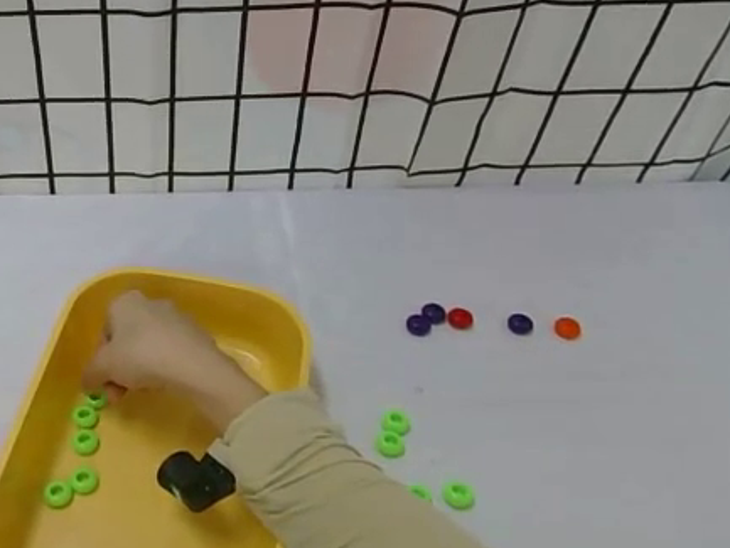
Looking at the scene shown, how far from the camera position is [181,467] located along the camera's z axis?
47.1 centimetres

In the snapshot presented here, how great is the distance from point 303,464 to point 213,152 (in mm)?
345

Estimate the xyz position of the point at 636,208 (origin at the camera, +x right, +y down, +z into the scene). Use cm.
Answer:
(21.8, -6.5, 77.8)

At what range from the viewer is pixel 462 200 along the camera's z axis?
744 millimetres

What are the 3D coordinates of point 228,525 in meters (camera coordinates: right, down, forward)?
(-0.081, 0.166, 0.502)

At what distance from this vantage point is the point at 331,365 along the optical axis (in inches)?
24.04

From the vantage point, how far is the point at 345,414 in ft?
1.901

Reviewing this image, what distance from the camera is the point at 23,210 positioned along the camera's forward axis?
64.7 centimetres

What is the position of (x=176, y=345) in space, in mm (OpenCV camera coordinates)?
(-103, 47, 458)

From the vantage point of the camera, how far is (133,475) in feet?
1.674

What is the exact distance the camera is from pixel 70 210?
660 millimetres

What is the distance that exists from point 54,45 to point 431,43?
10.96 inches

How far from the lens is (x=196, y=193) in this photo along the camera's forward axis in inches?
27.54

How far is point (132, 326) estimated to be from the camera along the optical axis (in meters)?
0.480
